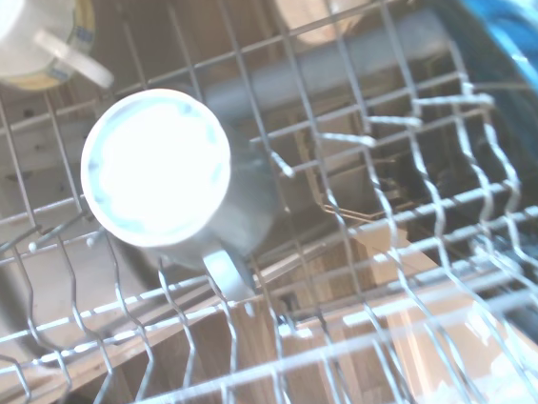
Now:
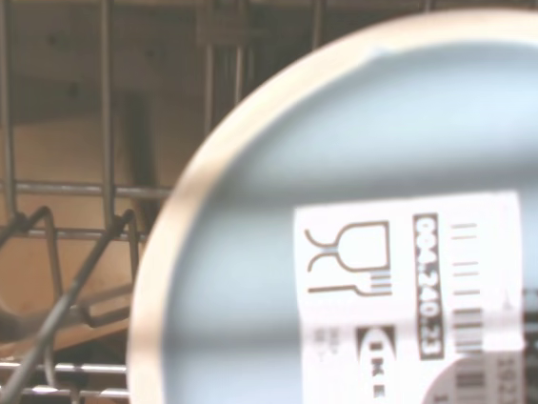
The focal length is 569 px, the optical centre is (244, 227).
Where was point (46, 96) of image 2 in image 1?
[40, 177]
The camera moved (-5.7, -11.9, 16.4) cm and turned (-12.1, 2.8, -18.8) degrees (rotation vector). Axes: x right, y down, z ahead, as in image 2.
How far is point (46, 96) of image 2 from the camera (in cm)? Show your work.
Match in image 1: (40, 177)
Lens distortion: small
Without the rotation = (40, 177) rotated by (12.1, -2.8, 18.8) degrees = (46, -22)
Disparity in y = -22 − 96 = -118 px
Pixels from centre = -22 − 227 = -249 px
Depth = (focal length × move down − pixels from centre × move ahead) / disparity = (569 × (-11.9) − (-249) × 16.4) / (-118) = (-6771.1 − (-4083.6)) / (-118) = -2687.5 / (-118) = 22.8 cm
